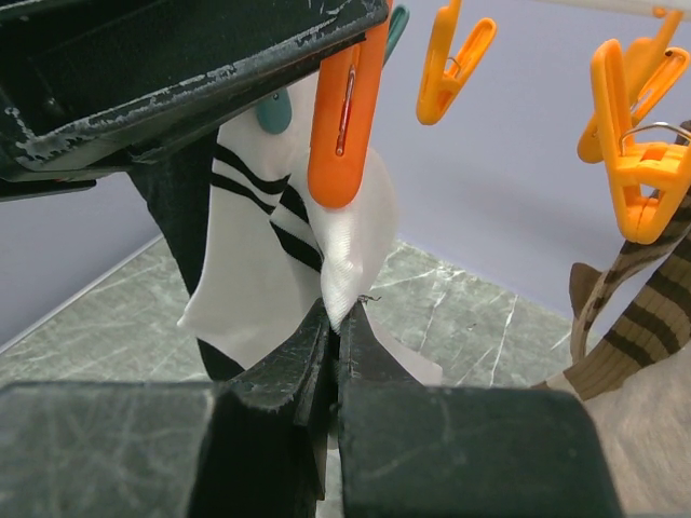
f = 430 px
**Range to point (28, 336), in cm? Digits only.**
59.3

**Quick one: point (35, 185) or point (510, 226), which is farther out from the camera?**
point (510, 226)

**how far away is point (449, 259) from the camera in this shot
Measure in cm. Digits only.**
68.1

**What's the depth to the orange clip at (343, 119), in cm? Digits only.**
11.3

